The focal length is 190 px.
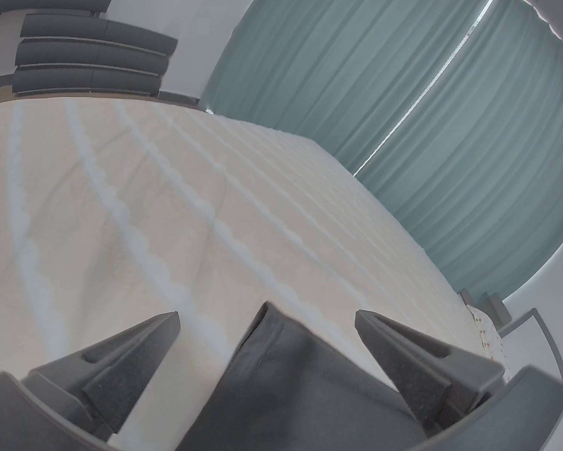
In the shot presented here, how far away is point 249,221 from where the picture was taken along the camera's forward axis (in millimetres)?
207

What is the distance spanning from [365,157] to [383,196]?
0.29m

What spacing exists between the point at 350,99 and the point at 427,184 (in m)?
0.77

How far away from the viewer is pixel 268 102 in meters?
1.41

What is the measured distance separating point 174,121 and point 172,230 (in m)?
0.24

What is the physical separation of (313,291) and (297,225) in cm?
10.1

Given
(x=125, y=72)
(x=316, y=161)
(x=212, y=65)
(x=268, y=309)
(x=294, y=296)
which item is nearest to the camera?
(x=268, y=309)

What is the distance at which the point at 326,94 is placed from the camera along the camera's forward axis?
1.19 metres

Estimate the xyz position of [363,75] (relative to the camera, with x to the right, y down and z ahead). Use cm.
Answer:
(57.7, -101.1, 102.7)

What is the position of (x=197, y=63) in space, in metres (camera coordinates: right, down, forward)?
(-0.732, -1.458, 1.267)

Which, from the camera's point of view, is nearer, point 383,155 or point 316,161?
point 316,161

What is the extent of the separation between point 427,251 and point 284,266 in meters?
1.48

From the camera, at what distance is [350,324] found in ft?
0.61

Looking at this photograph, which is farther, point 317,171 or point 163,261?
point 317,171

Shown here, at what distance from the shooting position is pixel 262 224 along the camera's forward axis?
0.712 ft

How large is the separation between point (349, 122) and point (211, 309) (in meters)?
1.42

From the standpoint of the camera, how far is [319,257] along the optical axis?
23.9cm

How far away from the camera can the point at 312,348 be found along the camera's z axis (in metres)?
0.13

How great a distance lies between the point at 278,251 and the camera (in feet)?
0.66

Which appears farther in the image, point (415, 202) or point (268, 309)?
point (415, 202)

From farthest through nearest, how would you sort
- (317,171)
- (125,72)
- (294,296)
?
(125,72) > (317,171) > (294,296)

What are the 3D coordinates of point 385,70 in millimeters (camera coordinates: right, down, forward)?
(708, -1018, 949)

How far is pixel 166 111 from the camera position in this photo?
0.28 meters
